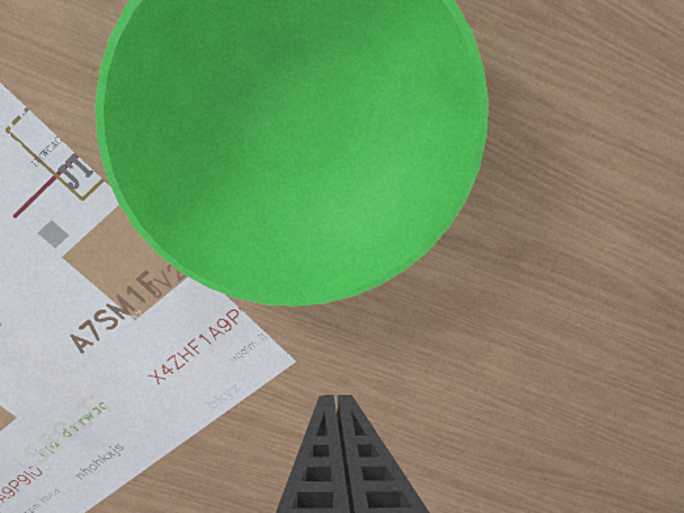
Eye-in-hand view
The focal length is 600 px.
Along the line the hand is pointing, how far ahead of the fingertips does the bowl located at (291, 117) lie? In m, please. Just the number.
0.147
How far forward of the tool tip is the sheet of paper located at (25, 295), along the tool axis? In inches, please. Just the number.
6.0
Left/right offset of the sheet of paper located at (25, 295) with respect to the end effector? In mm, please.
left 143
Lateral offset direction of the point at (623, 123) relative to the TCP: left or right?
right
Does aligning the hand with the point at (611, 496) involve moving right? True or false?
True.
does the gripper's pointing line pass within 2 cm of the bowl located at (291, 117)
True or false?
False.
